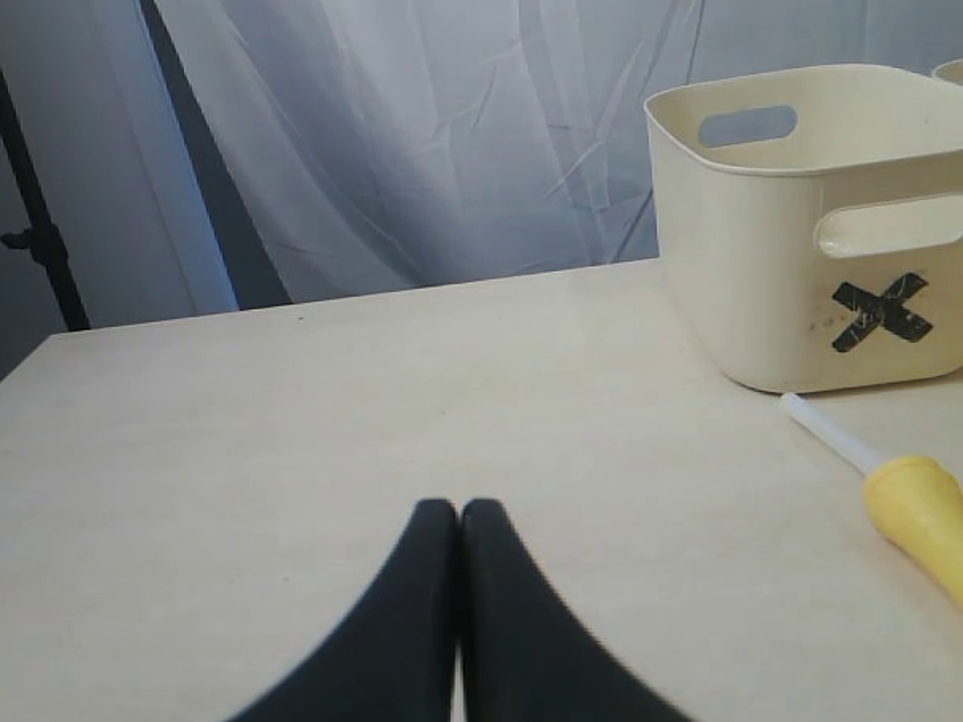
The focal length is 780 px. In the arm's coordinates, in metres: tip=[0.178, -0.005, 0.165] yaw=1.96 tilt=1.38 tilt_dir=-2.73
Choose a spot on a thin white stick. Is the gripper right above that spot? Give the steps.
Thin white stick: pixel (806, 413)
Spot straight below the gripper: below the picture
Error right in the picture ≈ 0.178 m
Error up in the picture ≈ 0.277 m
Picture right, in the arm's axes = (cos(yaw), sin(yaw)) = (cos(1.96), sin(1.96)) = (-0.379, 0.925)
Picture up, in the arm's axes = (-sin(yaw), cos(yaw)) = (-0.925, -0.379)
Move = error right × picture right + error up × picture up = 0.178 × (-0.379, 0.925) + 0.277 × (-0.925, -0.379) = (-0.324, 0.060) m
New position = tip + move = (0.178, -0.005) + (-0.324, 0.060) = (-0.146, 0.055) m
Length of the move = √((-0.324)² + 0.060²) = 0.330 m
Lined up (within 0.02 m)? 0.330 ≥ 0.02, so no
